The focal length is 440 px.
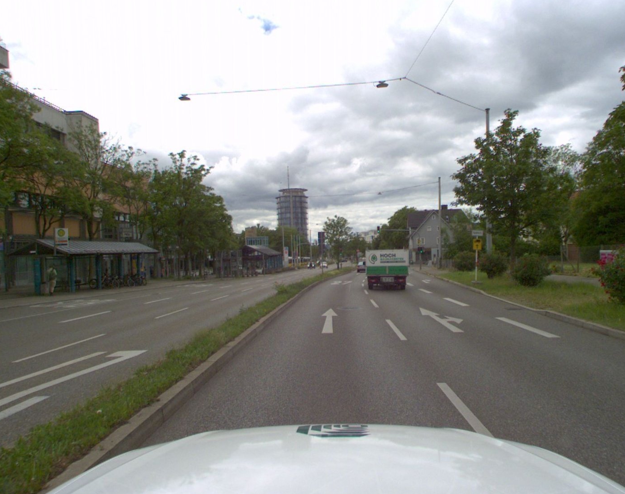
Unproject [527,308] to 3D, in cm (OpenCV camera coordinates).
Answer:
(652, 184, 1294)

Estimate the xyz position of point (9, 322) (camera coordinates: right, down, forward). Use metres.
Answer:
(-10.25, 2.54, 15.08)

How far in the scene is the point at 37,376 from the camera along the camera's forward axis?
6.50m

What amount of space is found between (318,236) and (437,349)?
32.1 metres

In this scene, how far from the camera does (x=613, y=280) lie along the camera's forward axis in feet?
35.3

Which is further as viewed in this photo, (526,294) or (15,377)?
(526,294)

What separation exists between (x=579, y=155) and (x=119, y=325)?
57.5 metres

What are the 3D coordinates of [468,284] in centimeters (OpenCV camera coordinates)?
(839, 199, 2307)

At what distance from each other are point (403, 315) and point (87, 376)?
829 centimetres

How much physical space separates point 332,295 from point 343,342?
11.1m

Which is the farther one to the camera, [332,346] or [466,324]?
[466,324]

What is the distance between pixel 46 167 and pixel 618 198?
48.6 meters

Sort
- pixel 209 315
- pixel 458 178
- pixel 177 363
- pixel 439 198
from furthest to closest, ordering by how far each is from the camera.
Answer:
pixel 439 198
pixel 458 178
pixel 209 315
pixel 177 363

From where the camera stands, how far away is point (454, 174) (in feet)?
79.7

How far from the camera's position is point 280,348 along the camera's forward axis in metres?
7.74

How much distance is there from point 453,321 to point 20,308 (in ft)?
63.6

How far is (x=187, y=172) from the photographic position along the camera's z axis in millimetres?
49174

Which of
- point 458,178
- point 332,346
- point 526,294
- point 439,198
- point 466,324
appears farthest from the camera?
point 439,198

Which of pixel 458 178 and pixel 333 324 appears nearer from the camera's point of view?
pixel 333 324

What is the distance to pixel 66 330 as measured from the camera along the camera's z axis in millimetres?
11958

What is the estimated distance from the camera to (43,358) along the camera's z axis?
7967mm

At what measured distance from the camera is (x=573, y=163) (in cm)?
5323

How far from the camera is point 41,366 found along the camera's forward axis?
728 centimetres
